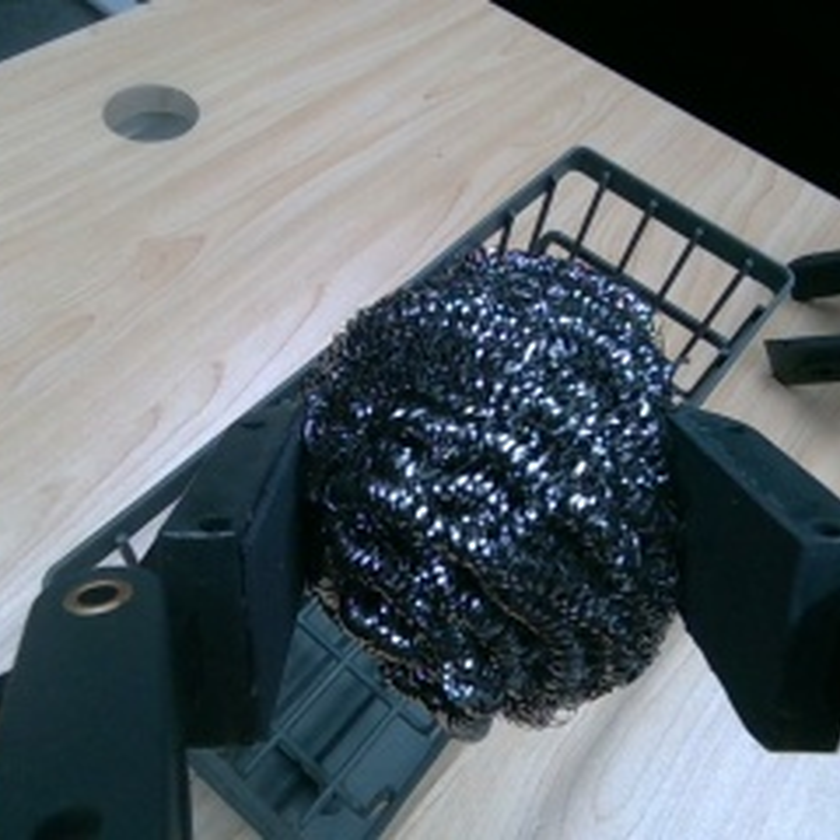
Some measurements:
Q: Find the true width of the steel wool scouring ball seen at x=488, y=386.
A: 1.7 inches
